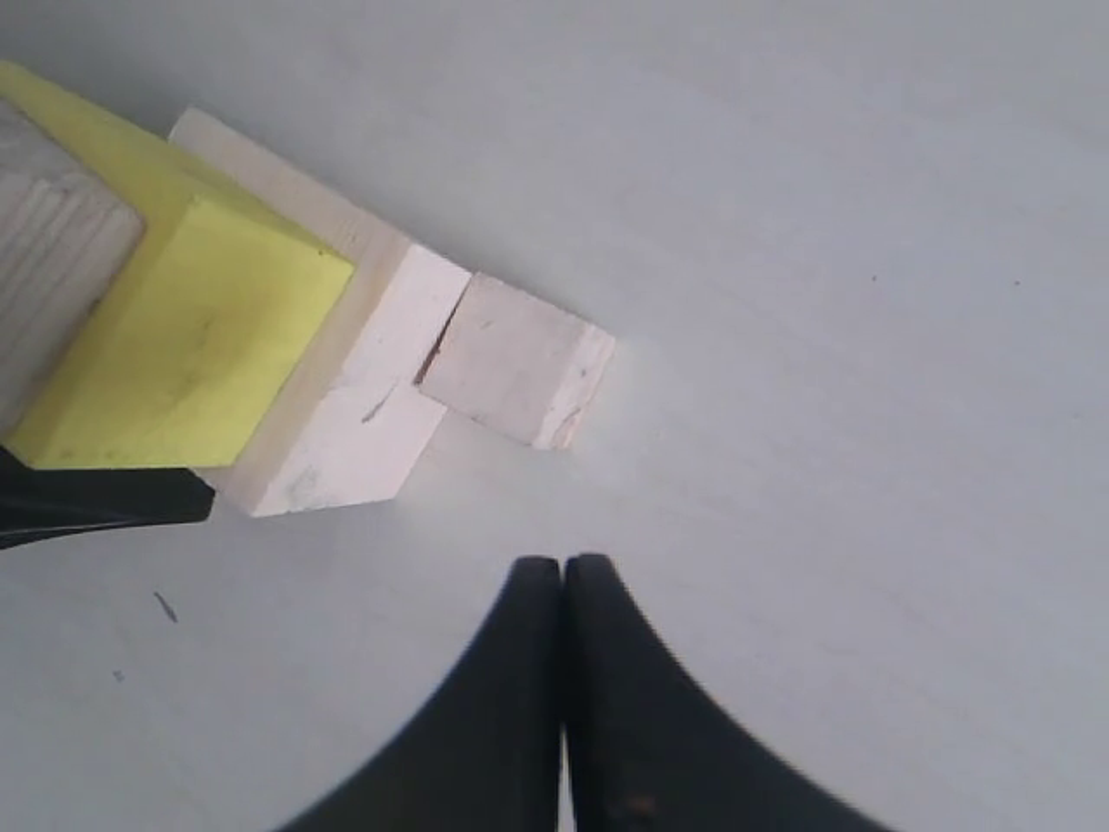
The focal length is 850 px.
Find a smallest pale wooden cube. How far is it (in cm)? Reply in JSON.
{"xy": [517, 364], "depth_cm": 23.7}
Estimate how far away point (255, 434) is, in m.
0.211
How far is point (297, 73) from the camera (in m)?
0.314
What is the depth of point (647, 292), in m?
0.271
